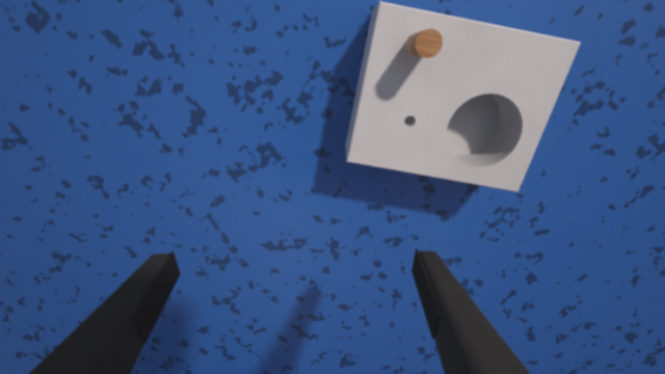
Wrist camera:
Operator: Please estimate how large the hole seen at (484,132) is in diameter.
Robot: around 3.0 centimeters
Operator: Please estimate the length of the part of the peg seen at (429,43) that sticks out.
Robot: around 1.7 centimeters
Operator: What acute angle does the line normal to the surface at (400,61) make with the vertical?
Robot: around 0°
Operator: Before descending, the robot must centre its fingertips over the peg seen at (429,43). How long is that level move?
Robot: around 7.9 centimeters
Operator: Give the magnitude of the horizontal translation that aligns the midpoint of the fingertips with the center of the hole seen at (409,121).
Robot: around 5.7 centimeters
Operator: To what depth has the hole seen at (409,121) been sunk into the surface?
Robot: around 0.4 centimeters
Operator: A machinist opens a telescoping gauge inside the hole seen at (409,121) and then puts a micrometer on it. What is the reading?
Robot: around 0.4 centimeters
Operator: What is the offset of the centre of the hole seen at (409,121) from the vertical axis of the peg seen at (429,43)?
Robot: around 2.8 centimeters
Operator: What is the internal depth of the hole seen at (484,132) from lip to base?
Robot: around 1.9 centimeters
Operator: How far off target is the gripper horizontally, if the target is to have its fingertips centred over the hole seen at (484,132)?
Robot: around 8.0 centimeters
